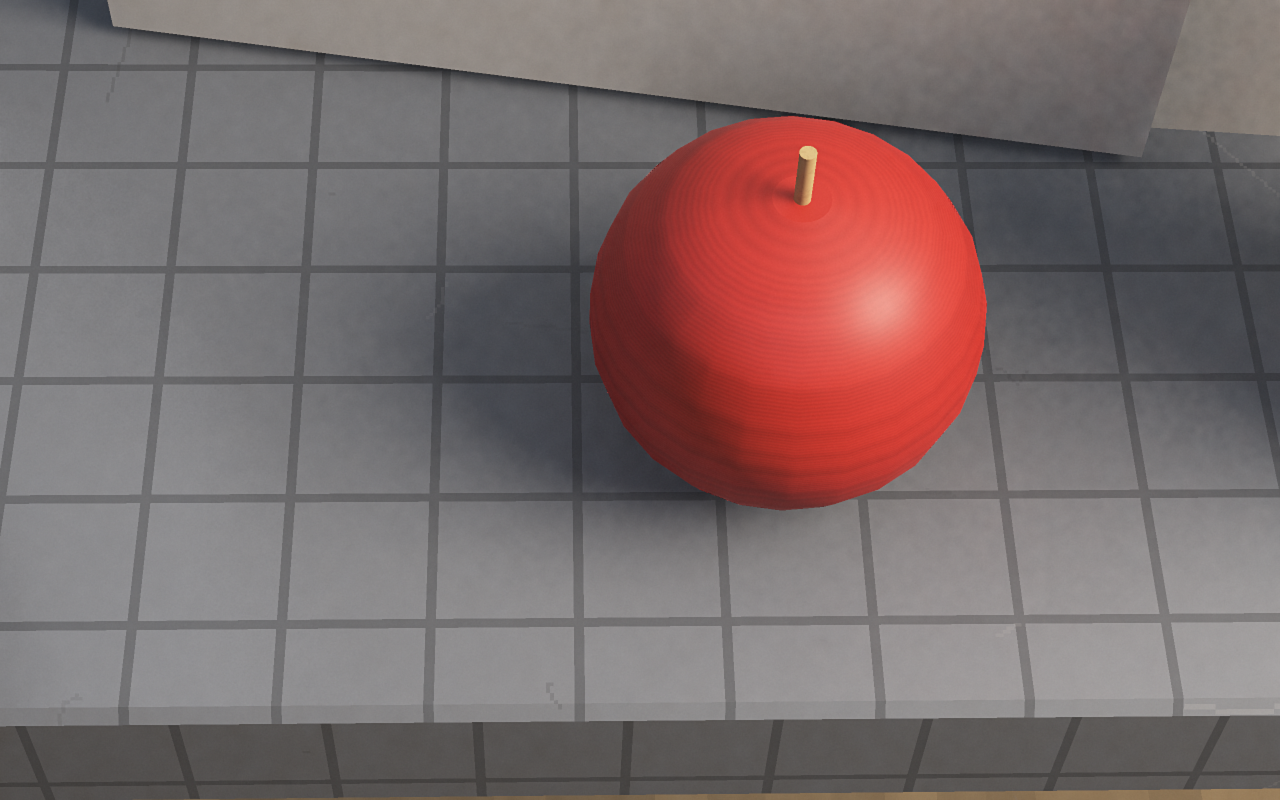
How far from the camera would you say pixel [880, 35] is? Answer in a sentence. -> The depth is 401 millimeters.
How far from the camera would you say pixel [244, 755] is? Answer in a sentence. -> The depth is 365 millimeters.
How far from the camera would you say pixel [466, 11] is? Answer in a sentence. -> The depth is 411 millimeters.
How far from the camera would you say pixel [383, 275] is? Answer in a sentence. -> The depth is 401 millimeters.
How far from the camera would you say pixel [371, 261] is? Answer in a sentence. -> The depth is 403 millimeters.
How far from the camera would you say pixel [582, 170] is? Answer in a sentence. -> The depth is 415 millimeters.
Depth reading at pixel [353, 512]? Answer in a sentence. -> It's about 375 millimeters away.
